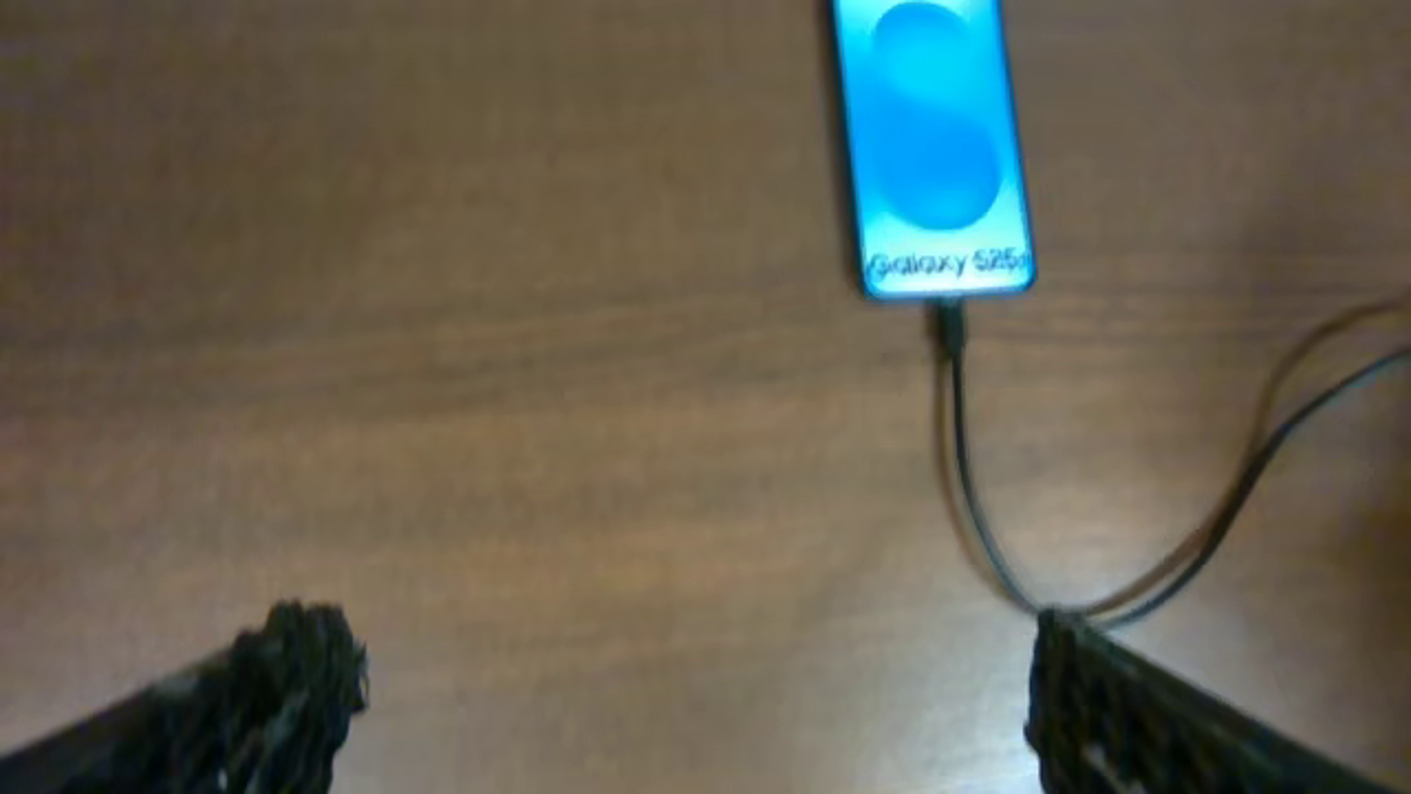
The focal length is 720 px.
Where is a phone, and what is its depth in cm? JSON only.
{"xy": [929, 100], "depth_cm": 30.3}
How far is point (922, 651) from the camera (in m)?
0.28
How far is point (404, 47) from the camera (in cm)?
28.8
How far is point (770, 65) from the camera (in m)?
0.31
